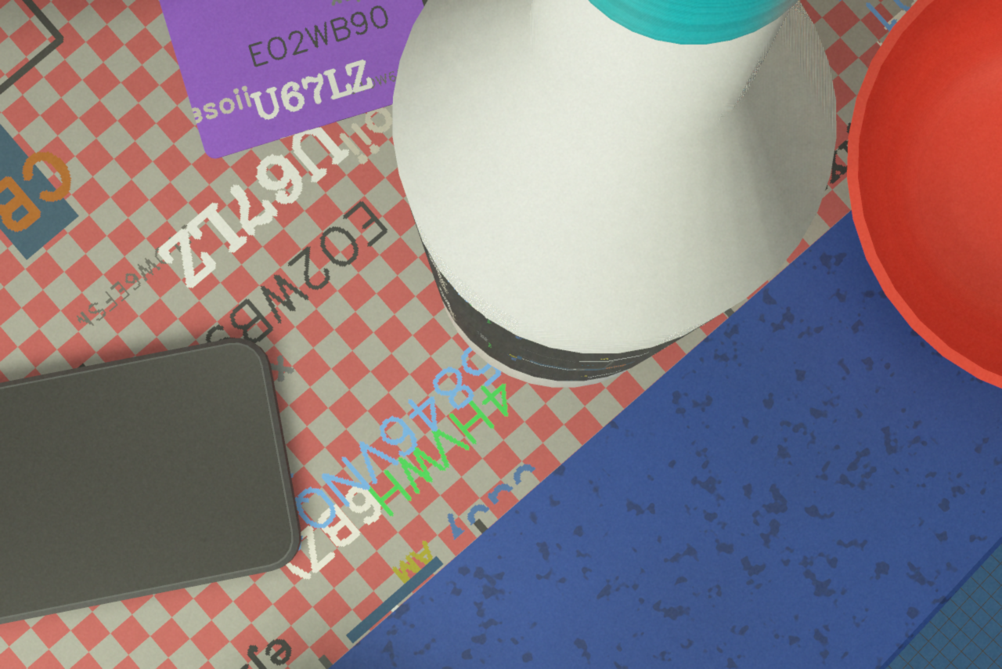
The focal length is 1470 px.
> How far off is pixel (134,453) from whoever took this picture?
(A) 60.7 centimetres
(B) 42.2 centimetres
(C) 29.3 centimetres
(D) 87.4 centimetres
(B) 42.2 centimetres
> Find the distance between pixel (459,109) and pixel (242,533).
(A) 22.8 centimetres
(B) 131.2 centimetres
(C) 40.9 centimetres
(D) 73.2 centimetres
(A) 22.8 centimetres
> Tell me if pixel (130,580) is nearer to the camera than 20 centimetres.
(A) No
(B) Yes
(A) No
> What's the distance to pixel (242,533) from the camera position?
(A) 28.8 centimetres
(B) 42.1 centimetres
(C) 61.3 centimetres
(B) 42.1 centimetres
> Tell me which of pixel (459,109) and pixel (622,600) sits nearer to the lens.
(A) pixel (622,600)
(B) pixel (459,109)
(B) pixel (459,109)
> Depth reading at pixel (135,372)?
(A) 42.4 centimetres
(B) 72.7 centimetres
(A) 42.4 centimetres
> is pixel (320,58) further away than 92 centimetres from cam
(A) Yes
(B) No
(B) No
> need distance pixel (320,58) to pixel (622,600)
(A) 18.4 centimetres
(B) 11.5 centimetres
(A) 18.4 centimetres
